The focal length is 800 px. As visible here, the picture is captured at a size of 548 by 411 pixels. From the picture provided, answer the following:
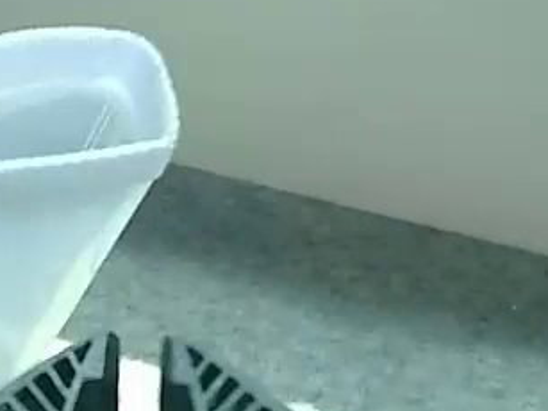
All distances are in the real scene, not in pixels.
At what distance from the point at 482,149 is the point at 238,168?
14.4cm

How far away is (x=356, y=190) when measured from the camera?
0.50 meters

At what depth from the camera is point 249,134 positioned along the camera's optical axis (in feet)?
1.62

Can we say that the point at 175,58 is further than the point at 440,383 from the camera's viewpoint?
Yes

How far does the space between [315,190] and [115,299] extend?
0.552ft

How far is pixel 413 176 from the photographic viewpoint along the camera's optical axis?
49.3cm

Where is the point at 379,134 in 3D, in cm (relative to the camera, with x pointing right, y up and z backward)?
(6.1, 4.1, -48.2)

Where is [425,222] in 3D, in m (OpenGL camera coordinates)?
(0.092, -0.010, -0.508)

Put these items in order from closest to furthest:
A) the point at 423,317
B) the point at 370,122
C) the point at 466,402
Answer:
the point at 466,402
the point at 423,317
the point at 370,122

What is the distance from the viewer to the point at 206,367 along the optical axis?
0.12 meters

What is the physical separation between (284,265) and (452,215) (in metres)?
0.12

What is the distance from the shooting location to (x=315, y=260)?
17.87 inches

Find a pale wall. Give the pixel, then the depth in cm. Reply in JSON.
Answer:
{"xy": [391, 6], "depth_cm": 44.2}

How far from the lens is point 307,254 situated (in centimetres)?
45.6

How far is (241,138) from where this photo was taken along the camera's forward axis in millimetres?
496

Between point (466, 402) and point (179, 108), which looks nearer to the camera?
point (466, 402)

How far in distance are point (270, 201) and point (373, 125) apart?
7.6 centimetres

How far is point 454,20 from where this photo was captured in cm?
44.2
